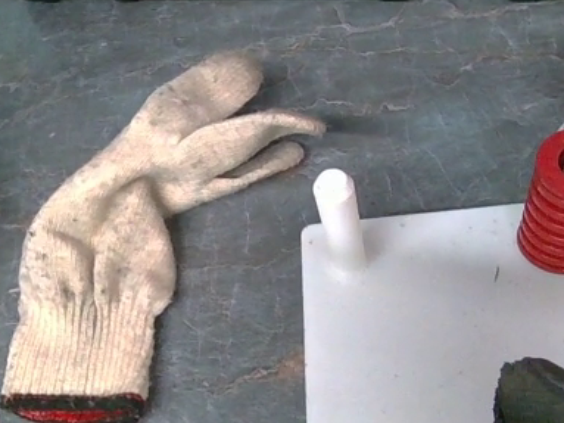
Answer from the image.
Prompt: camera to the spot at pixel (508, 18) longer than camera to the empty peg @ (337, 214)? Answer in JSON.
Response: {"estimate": true}

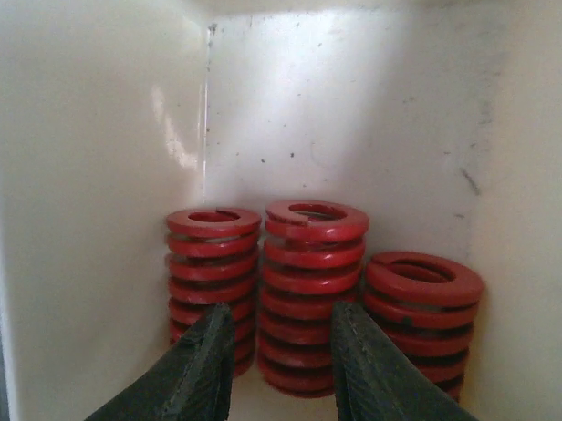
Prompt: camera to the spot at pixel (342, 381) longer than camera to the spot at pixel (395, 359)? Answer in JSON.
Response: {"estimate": true}

